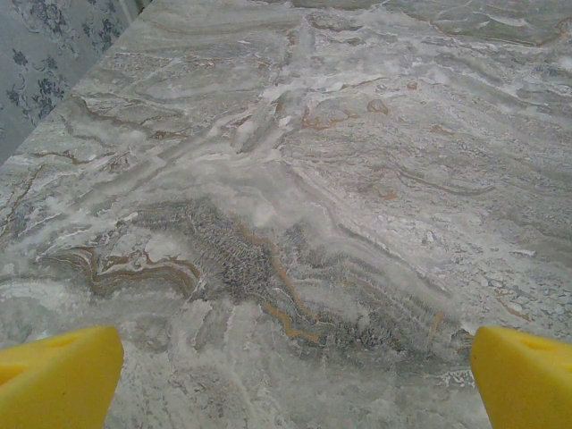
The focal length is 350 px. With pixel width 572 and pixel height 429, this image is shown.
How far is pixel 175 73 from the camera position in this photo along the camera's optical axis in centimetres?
27.4

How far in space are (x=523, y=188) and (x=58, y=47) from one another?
39.4 cm

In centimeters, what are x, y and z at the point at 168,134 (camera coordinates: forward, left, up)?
(23.0, 8.0, 5.3)

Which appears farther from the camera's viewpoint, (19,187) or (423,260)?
(19,187)

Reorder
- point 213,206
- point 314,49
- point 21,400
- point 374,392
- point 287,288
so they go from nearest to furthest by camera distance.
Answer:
point 21,400 → point 374,392 → point 287,288 → point 213,206 → point 314,49

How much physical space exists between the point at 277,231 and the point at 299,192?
0.089 feet

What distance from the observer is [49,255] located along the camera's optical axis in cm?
18.0

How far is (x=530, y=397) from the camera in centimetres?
7.1

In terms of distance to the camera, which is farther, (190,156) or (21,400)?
(190,156)

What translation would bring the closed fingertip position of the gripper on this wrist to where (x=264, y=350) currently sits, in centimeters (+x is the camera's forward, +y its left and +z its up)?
(5.0, 1.2, -2.0)

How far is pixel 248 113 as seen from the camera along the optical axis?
0.24 metres

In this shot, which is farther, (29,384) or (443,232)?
(443,232)

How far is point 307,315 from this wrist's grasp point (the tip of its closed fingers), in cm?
5.8

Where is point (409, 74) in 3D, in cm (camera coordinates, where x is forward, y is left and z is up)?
(24.7, -8.5, 10.0)

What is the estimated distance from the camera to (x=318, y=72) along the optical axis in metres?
0.26

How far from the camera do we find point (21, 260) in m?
0.18

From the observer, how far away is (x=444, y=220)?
172 mm

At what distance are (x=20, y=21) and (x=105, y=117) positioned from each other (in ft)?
0.44

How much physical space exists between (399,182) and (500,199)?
0.166ft

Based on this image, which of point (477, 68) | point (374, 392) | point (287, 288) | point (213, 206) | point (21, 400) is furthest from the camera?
point (477, 68)

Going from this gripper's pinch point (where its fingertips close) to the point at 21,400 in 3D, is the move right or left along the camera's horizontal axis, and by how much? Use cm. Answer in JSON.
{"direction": "left", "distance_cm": 4.9}

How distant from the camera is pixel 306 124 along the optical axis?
22.4 centimetres

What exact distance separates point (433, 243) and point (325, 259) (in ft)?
0.17

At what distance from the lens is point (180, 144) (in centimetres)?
22.3

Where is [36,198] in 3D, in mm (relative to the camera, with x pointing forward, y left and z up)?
(205, 150, 10)

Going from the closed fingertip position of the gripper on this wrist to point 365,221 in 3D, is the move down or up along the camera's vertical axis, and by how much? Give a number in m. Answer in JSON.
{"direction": "up", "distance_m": 0.032}

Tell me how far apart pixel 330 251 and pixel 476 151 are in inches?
4.21
